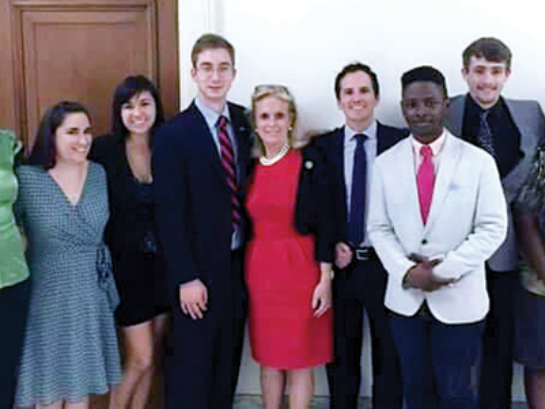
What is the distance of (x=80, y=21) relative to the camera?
3.25m

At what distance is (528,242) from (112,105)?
1797mm

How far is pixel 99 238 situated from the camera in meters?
2.62

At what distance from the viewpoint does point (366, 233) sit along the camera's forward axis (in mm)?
2746

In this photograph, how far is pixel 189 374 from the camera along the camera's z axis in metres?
2.71

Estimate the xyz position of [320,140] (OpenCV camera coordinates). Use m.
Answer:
(0.19, -0.25, 2.83)

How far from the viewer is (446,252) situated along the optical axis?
7.78 ft

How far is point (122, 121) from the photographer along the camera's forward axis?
2.77 meters

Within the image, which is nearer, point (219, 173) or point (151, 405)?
point (219, 173)

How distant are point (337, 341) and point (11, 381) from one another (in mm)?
1223

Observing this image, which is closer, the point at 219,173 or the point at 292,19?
the point at 219,173

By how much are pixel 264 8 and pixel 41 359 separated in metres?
1.72

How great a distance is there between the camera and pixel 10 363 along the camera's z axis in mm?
2473

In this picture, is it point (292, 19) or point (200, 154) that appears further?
point (292, 19)

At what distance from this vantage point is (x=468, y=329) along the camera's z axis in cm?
241

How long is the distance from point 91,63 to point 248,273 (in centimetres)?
129

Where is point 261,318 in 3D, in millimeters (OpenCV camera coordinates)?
(-41, 428, 2697)

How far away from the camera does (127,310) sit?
2.77 meters

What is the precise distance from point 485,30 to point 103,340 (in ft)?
6.71

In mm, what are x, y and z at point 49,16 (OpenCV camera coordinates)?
(-1011, -851, 3270)

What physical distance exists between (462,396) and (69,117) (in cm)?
167
